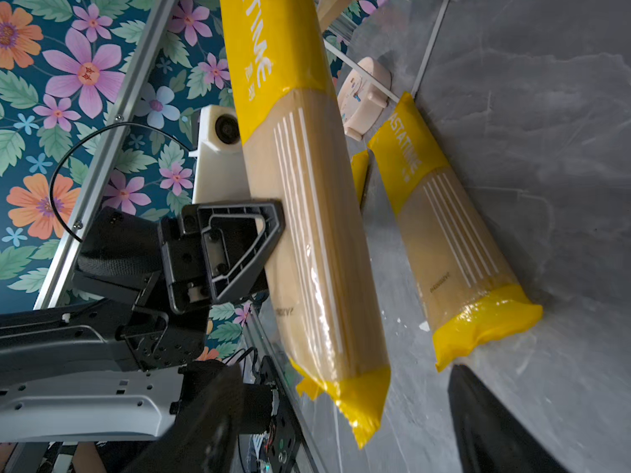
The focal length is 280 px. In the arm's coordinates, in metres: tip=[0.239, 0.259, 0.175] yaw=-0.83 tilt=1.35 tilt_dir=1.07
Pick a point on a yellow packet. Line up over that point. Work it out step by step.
Yellow packet: pixel (478, 307)
Going straight down, the gripper lands at: (573, 415)
Gap right in the picture ≈ -0.021 m
Gap up in the picture ≈ 0.063 m
Picture right, in the arm's axes = (cos(yaw), sin(yaw)) = (cos(-0.83), sin(-0.83)) = (0.675, -0.738)
Picture up, in the arm's axes = (-sin(yaw), cos(yaw)) = (0.738, 0.675)
Move = gap right × picture right + gap up × picture up = -0.021 × (0.675, -0.738) + 0.063 × (0.738, 0.675) = (0.032, 0.058) m
Goal = tip + move = (0.239, 0.259) + (0.032, 0.058) = (0.271, 0.317) m
Length of the move = √(0.032² + 0.058²) = 0.066 m
Already lined up (within 0.02 m)? 0.066 ≥ 0.02, so no
